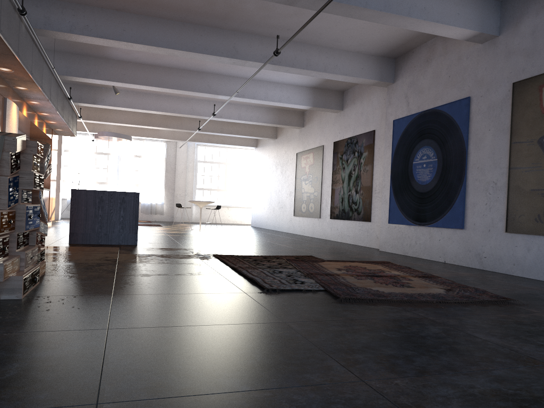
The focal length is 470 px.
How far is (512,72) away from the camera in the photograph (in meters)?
6.68

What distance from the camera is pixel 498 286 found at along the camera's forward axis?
532 cm

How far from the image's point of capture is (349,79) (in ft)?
31.4

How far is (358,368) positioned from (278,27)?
7258 millimetres

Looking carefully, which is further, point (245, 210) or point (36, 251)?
point (245, 210)

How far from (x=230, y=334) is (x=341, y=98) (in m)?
10.5

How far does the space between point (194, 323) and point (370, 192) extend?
831 centimetres

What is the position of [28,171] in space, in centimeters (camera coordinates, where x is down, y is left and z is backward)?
(-35, 218, -389)

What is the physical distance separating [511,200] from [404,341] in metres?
4.58

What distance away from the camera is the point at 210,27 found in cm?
840

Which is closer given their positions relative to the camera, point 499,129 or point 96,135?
point 499,129

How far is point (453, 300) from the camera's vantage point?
4174mm

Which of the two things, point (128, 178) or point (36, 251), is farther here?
point (128, 178)

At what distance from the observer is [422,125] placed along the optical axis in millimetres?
8662

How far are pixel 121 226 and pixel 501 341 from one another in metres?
7.13

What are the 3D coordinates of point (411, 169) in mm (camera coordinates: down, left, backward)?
(-846, -2266, -8928)

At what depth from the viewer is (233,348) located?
250 centimetres

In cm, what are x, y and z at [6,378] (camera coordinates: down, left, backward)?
(68, 118, -194)

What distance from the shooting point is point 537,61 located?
6266 millimetres

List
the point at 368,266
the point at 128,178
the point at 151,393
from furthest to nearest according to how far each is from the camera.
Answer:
the point at 128,178 → the point at 368,266 → the point at 151,393

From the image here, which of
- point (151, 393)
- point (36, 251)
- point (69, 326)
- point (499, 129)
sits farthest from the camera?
point (499, 129)

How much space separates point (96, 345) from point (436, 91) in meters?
7.44

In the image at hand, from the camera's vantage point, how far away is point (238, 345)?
101 inches
